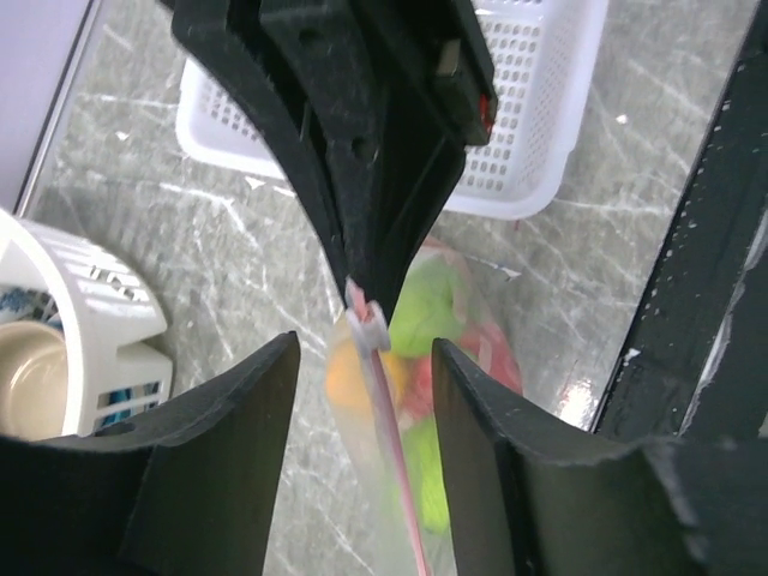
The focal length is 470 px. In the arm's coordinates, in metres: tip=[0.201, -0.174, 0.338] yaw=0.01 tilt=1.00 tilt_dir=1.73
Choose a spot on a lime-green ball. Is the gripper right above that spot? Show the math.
Lime-green ball: pixel (414, 336)
Where the gripper would land: (456, 343)
Error right in the image ≈ -0.012 m
Error up in the image ≈ 0.005 m
Image right, in the arm's axes = (cos(yaw), sin(yaw)) = (cos(0.01), sin(0.01)) = (1.000, 0.010)
Image up, in the arm's axes = (-sin(yaw), cos(yaw)) = (-0.010, 1.000)
Move = error right · image right + error up · image up = -0.012 · (1.000, 0.010) + 0.005 · (-0.010, 1.000) = (-0.012, 0.005) m
New position = tip + move = (0.201, -0.174) + (-0.012, 0.005) = (0.189, -0.169) m
Distance to move = √((-0.012)² + 0.005²) = 0.013 m
Lined up (within 0.02 m)? 0.013 < 0.02, so yes
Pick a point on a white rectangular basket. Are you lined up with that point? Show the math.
White rectangular basket: pixel (543, 41)
Where the gripper would land: (456, 343)
Error right in the image ≈ 0.091 m
Error up in the image ≈ 0.300 m
Image right, in the arm's axes = (cos(yaw), sin(yaw)) = (cos(0.01), sin(0.01)) = (1.000, 0.010)
Image up, in the arm's axes = (-sin(yaw), cos(yaw)) = (-0.010, 1.000)
Move = error right · image right + error up · image up = 0.091 · (1.000, 0.010) + 0.300 · (-0.010, 1.000) = (0.088, 0.301) m
New position = tip + move = (0.201, -0.174) + (0.088, 0.301) = (0.289, 0.127) m
Distance to move = √(0.088² + 0.301²) = 0.314 m
Lined up (within 0.02 m)? 0.314 ≥ 0.02, so no
